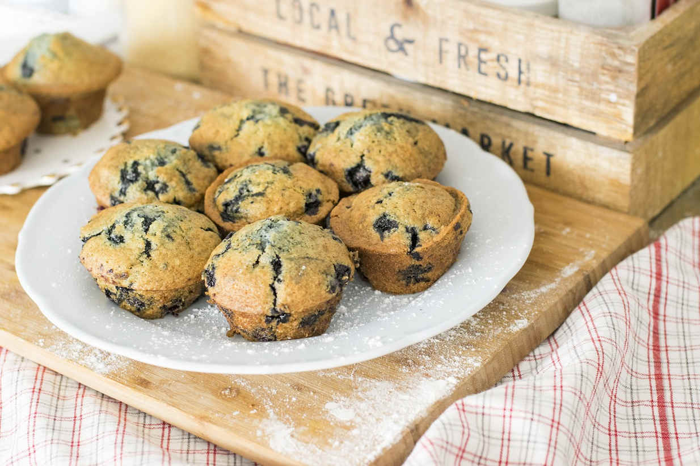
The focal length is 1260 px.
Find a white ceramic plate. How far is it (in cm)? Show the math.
Location: (355, 310)
Endpoints: (33, 299), (527, 254)
Size in the image = √((527 − 33)² + (299 − 254)²) = 496 px
Physical size ≈ 25.5 cm
Distance = focal length × physical size / size in the image = 1260 × 25.5 / 496 = 64.8 cm
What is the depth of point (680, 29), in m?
0.723
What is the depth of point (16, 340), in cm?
66.2
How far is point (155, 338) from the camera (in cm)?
61.9
